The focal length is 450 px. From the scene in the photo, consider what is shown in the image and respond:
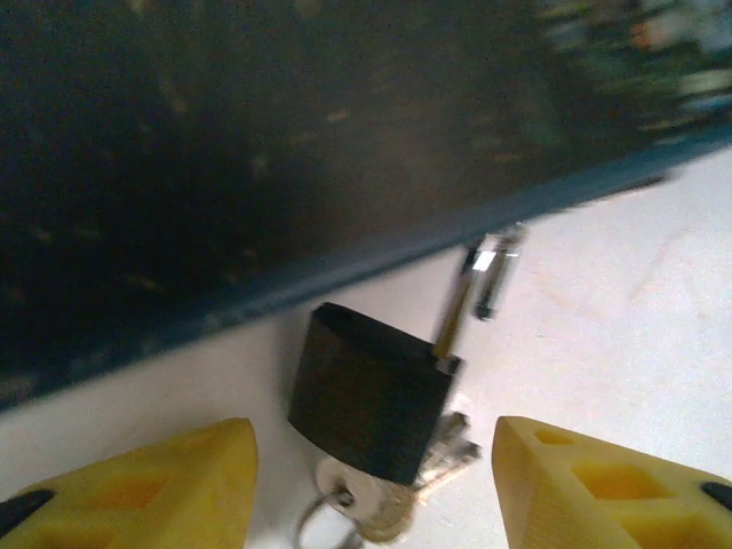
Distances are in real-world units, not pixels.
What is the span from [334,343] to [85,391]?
5.0 cm

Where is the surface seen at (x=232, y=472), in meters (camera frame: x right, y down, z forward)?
(-0.024, 0.036, 0.080)

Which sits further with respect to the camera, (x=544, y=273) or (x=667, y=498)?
(x=544, y=273)

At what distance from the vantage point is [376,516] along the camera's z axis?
0.352ft

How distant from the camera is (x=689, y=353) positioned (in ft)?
0.56

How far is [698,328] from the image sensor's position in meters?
0.17

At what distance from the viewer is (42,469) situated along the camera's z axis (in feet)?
0.27

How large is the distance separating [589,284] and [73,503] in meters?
0.15

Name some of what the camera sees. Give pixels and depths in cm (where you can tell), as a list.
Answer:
- tin (229,172)
- table (641,309): 16.0 cm
- shackle (463,297)
- key (383,503): 10.6 cm
- padlock (366,395): 8.6 cm

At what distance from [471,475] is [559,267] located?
2.72 inches

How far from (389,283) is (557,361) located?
65 millimetres

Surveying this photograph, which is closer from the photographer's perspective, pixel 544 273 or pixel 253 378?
pixel 253 378

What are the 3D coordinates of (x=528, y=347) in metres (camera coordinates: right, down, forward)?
(0.049, 0.022, 0.137)

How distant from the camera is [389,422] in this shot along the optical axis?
0.09 metres

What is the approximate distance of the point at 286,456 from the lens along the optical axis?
10.4cm

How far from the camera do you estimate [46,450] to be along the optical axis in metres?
0.08

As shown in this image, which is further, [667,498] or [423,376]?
[423,376]

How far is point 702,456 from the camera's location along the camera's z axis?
0.17 meters
